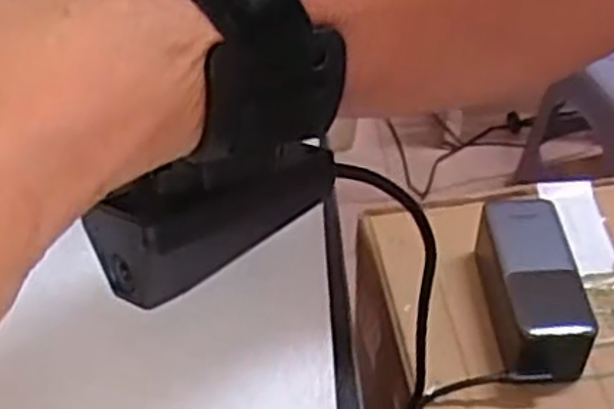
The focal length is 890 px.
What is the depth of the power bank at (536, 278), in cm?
61.9
